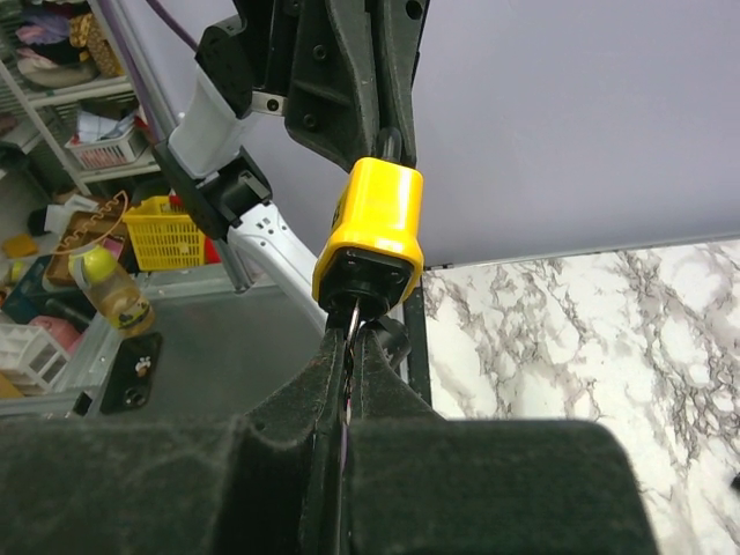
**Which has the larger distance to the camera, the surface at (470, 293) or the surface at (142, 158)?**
surface at (142, 158)

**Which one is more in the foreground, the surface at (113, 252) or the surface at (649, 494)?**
surface at (649, 494)

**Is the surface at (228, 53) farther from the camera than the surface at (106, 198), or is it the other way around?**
surface at (106, 198)

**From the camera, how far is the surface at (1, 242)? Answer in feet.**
7.5

